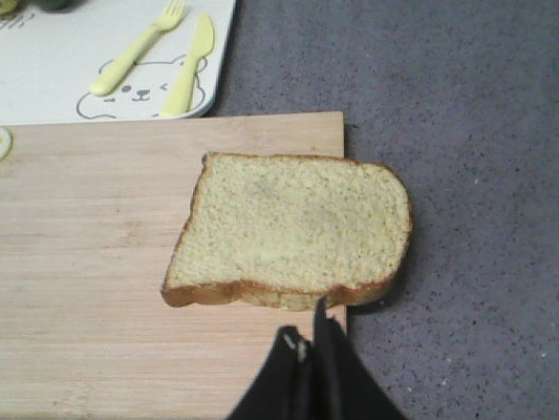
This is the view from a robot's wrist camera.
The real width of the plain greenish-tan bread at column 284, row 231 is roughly 14.0 cm.
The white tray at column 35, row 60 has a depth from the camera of 51.8 cm.
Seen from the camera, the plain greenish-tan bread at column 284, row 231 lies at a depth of 31.6 cm.
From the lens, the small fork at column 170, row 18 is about 53.6 cm away.
